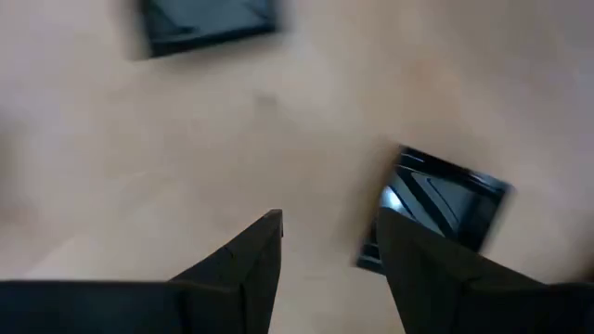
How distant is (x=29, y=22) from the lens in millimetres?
123

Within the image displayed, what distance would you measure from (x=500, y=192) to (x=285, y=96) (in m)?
0.124

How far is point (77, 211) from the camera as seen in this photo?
0.456 feet

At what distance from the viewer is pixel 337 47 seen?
5.51 inches

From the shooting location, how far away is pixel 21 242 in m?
0.138

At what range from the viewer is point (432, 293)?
0.070m

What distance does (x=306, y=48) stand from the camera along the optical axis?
13.8 cm

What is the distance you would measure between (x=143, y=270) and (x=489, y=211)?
181 millimetres

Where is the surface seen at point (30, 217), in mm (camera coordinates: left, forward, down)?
(124, 137, 22)

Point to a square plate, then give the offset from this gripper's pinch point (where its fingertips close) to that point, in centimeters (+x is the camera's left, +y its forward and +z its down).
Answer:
(444, 206), offset (-6.5, 4.6, 0.1)

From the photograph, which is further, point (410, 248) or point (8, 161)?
point (8, 161)

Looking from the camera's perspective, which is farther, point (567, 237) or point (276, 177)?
point (567, 237)

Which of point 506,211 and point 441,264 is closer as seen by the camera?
point 441,264

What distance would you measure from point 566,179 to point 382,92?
117mm

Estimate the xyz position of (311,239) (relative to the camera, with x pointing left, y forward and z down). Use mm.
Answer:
(-7, 155, 36)

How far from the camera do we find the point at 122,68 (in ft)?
0.428

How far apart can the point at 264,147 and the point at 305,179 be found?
1.01 inches

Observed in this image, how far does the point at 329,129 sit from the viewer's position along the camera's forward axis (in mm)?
146
